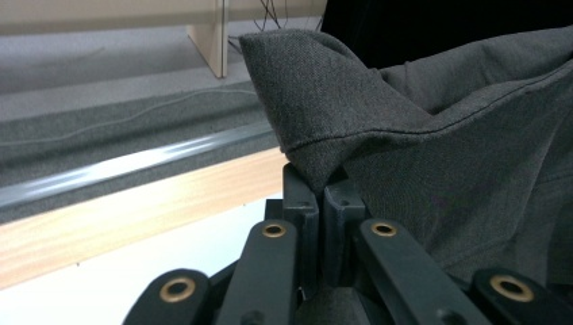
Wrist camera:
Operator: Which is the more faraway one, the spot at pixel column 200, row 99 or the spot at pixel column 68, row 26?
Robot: the spot at pixel column 200, row 99
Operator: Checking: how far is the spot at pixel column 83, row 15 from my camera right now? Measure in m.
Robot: 1.19 meters
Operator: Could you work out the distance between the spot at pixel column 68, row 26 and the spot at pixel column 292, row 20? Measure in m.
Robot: 1.15 meters
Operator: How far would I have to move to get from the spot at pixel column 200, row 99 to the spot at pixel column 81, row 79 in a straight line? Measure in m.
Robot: 0.63 meters
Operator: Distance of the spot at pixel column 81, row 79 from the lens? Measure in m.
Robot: 1.55 meters
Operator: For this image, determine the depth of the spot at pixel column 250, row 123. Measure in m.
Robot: 1.54 meters
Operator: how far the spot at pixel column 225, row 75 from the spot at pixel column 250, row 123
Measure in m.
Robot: 0.46 meters
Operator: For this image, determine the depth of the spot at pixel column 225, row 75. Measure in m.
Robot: 1.79 meters
